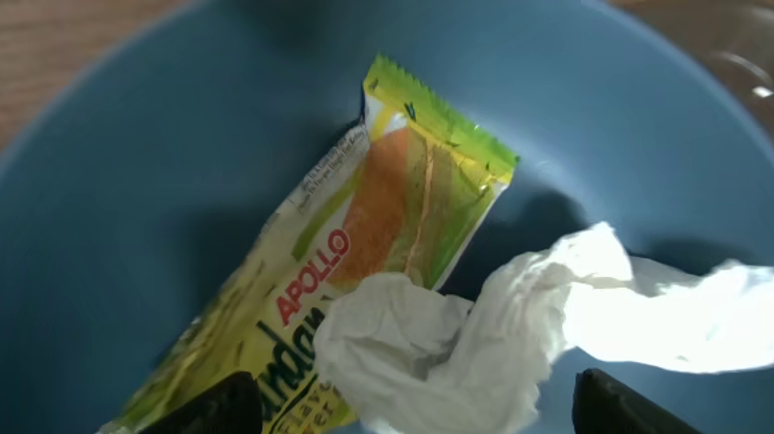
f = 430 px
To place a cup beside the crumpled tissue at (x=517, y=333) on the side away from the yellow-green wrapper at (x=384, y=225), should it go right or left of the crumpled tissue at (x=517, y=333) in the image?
Right.
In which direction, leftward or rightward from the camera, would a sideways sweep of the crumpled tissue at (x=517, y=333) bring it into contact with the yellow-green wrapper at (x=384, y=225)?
Leftward.
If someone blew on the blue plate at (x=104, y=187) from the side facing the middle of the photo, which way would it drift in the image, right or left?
Left.
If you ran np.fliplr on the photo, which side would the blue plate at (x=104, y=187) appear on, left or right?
Right.
